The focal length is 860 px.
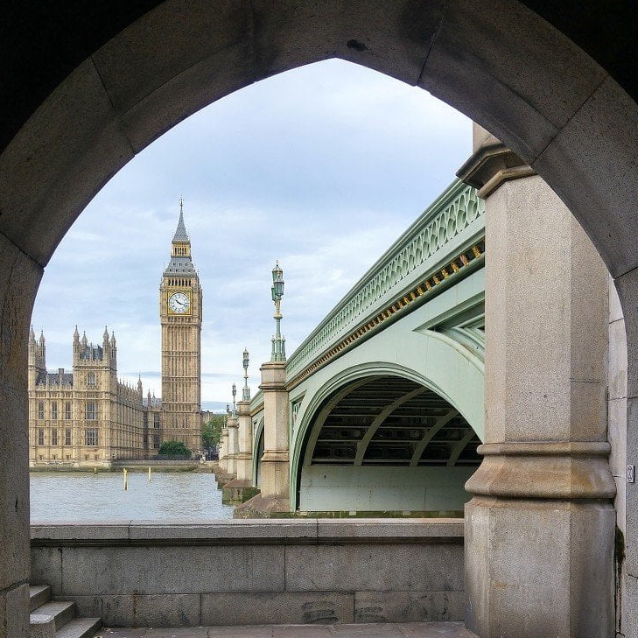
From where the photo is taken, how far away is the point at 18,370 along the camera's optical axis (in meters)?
2.80

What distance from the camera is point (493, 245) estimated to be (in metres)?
6.33

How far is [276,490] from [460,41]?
89.0ft

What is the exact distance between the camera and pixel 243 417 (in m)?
51.8

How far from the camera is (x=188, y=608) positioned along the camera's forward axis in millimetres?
6077

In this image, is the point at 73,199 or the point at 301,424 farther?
the point at 301,424

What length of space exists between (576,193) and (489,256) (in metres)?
3.25

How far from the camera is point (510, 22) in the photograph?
2.59 metres

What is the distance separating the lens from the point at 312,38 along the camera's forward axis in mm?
2942

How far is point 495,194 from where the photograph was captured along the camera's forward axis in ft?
20.5

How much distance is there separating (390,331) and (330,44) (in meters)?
9.17

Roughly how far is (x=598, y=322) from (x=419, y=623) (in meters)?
2.46

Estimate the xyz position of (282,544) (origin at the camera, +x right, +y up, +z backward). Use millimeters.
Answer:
(-263, -1618, -6191)

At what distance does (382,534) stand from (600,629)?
5.36ft

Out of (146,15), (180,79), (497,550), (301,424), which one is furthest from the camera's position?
(301,424)

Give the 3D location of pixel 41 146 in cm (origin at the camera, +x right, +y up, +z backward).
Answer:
(-78, 48, -243)

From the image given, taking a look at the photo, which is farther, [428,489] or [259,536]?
[428,489]

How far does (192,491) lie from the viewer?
63.5 m

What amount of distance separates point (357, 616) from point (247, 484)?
44.3 meters

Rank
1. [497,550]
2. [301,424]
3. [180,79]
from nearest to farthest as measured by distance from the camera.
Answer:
[180,79] → [497,550] → [301,424]

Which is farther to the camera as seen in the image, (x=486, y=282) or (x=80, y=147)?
(x=486, y=282)

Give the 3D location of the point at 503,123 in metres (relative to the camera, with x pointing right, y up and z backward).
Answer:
(0.68, 0.72, -3.20)

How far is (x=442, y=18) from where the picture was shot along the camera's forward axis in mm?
2737
